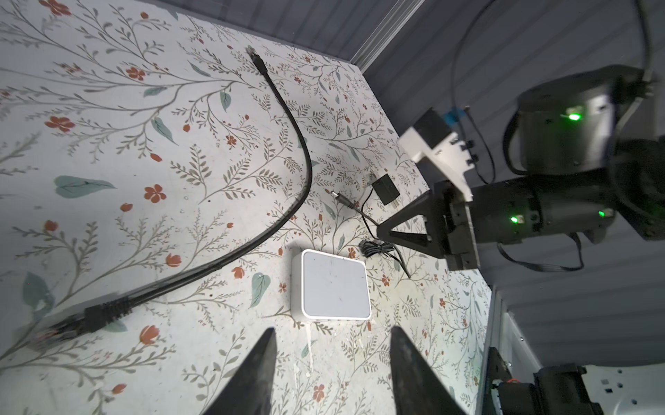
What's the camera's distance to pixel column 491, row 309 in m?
approx. 0.589 m
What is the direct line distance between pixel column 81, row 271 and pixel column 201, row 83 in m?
approx. 0.230 m
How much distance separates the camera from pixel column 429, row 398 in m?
approx. 0.061 m
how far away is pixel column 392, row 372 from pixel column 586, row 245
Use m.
approx. 0.704 m
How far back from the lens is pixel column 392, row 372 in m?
approx. 0.088 m
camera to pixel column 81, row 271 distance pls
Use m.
approx. 0.163 m
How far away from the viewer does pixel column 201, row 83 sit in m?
approx. 0.294 m
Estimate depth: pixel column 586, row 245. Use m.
approx. 0.527 m
